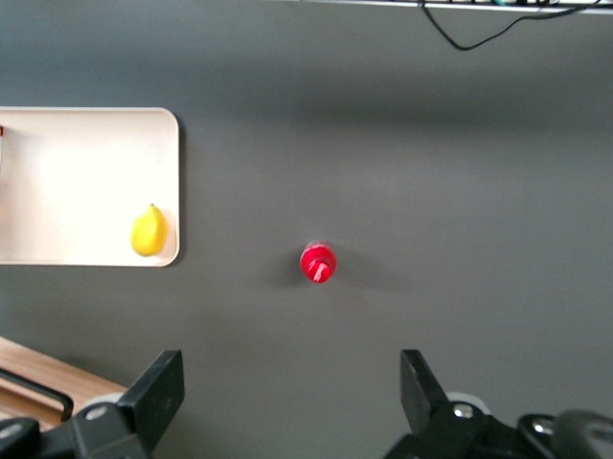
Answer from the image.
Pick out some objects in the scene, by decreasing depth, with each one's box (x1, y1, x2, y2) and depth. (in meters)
- beige tray: [0, 107, 180, 267]; 0.627 m
- yellow pear: [131, 204, 169, 256]; 0.596 m
- red bottle: [300, 241, 336, 283]; 0.466 m

